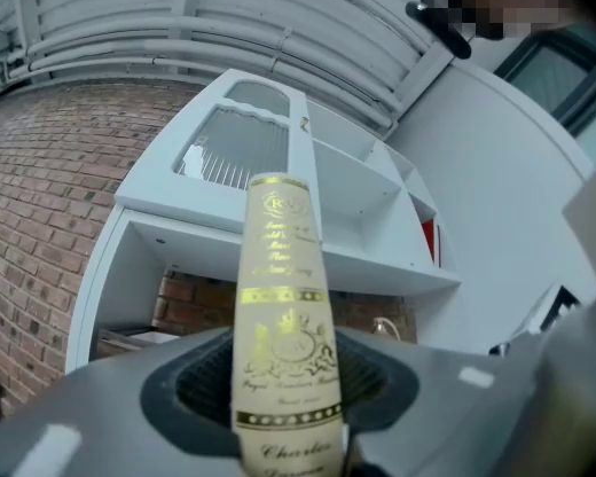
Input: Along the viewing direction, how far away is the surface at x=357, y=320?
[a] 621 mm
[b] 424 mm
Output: a
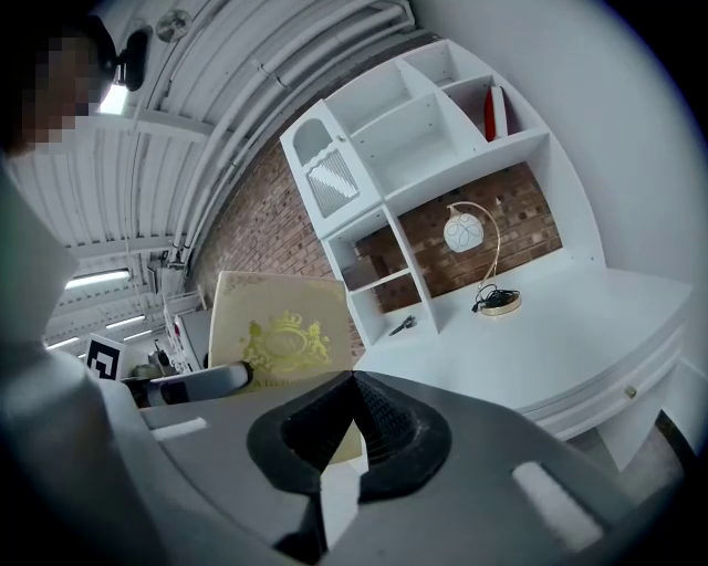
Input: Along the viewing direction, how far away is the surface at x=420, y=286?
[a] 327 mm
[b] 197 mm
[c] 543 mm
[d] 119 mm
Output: c
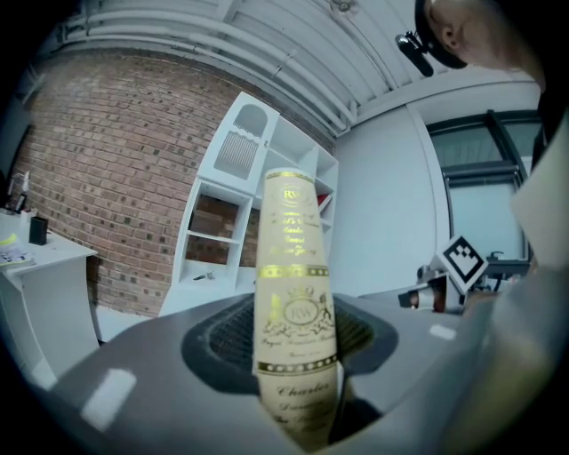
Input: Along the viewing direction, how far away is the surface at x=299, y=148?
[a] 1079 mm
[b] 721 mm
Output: a
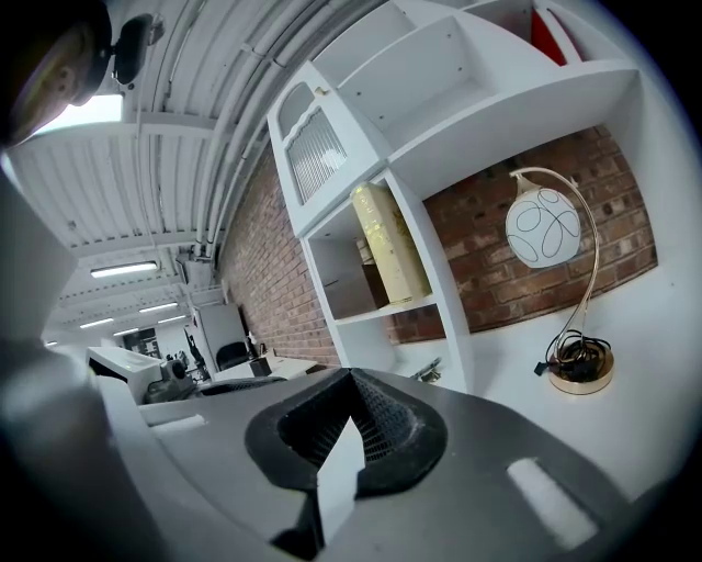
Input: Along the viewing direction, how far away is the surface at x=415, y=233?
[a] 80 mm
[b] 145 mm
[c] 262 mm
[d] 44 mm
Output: c
